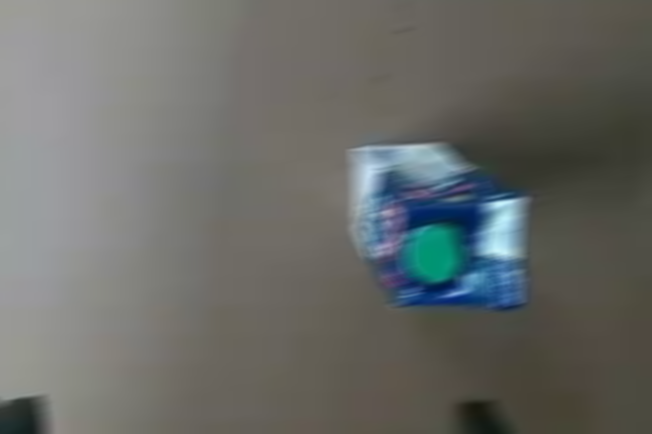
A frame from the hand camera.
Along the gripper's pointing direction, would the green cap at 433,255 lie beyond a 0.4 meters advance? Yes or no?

no

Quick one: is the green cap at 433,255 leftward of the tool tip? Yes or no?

no

